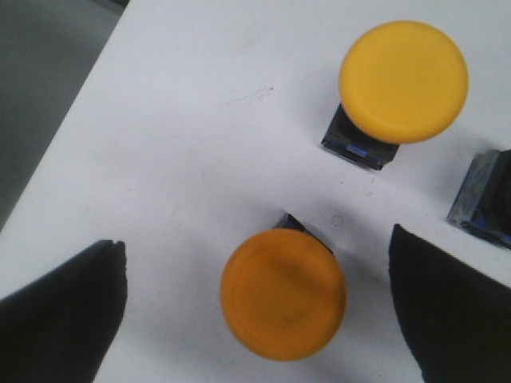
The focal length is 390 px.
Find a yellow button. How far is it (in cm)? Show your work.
Location: (403, 77)
Edges: (339, 82), (467, 82)
Span in pixels = 467 - 339 = 128 px
Physical span ~ 3.8 cm
Depth = focal length * physical span / span in pixels = 390 * 3.8 / 128 = 11.6 cm
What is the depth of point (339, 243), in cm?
18.8
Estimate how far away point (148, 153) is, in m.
0.20
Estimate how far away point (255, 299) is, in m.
0.12
